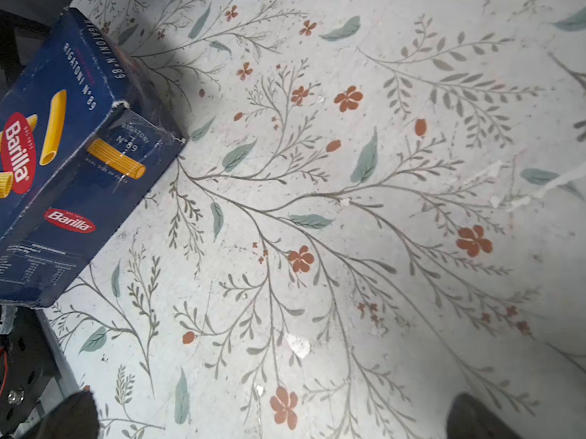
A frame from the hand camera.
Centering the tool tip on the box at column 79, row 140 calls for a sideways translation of 5.0 in left.
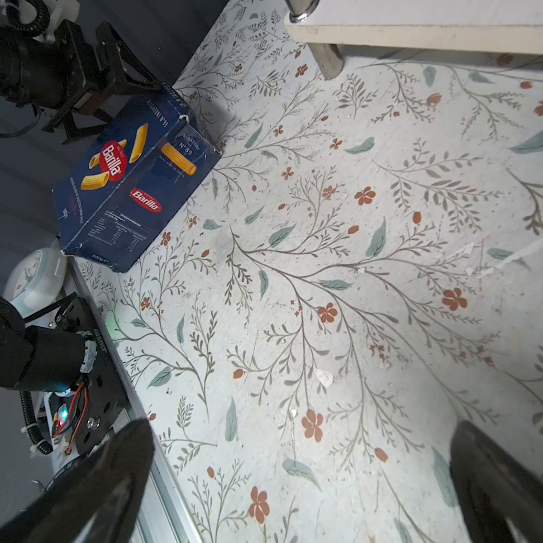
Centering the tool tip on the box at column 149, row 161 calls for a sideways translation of 6.7 in left.
